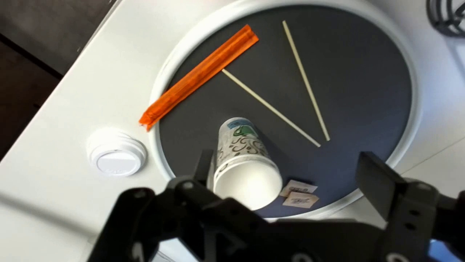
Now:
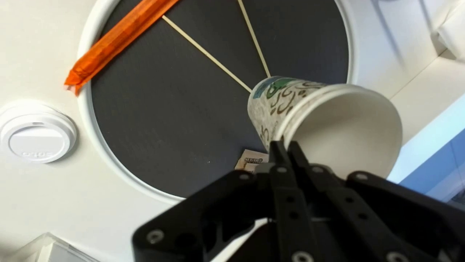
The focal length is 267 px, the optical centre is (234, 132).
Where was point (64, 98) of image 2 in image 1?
[138, 130]
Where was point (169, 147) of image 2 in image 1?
hidden
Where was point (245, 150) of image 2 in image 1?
[291, 180]
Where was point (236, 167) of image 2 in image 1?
[280, 194]
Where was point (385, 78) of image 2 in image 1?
[457, 121]
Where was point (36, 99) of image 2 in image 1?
[117, 128]
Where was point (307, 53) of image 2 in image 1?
[364, 98]
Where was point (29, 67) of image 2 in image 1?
[114, 105]
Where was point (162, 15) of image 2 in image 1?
[222, 69]
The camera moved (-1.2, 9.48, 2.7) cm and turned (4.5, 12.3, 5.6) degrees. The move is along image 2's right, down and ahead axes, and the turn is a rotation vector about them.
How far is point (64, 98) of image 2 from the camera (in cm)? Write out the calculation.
Match in image 1: (138, 130)
Lens distortion: small
Without the rotation = (138, 130) rotated by (-4.5, -12.3, -5.6) degrees = (68, 165)
Disparity in y = 165 - 98 = 67 px
Pixels from centre = 165 - 132 = 33 px
Depth = (focal length * move down - pixels from centre * move ahead) / disparity = (267 * 9.48 - 33 * 2.7) / 67 = (2531.16 - 89.1) / 67 = 2442.06 / 67 = 36.4 cm
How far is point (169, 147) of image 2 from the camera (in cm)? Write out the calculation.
Match in image 1: hidden, so can't triangulate
Estimated depth: about 44.1 cm
